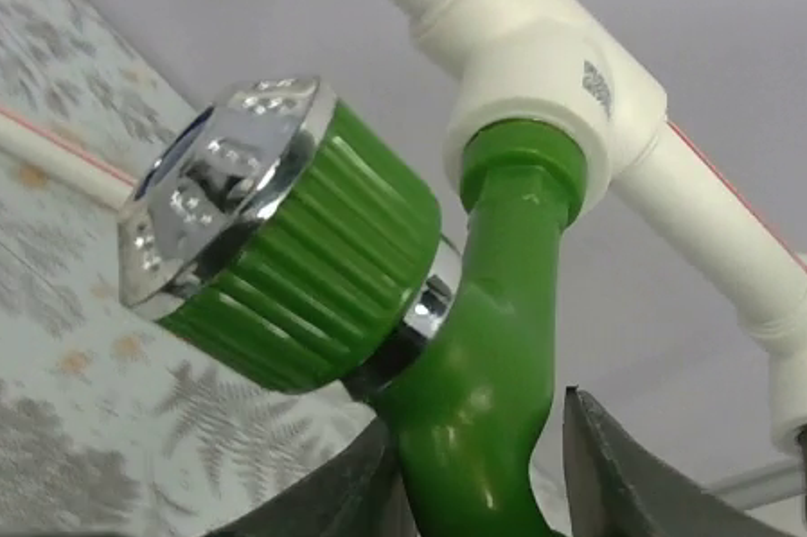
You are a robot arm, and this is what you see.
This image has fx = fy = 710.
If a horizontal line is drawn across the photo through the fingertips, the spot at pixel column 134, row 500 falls below it.
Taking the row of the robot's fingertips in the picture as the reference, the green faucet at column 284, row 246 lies above it.
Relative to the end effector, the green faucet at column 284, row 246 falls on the left.
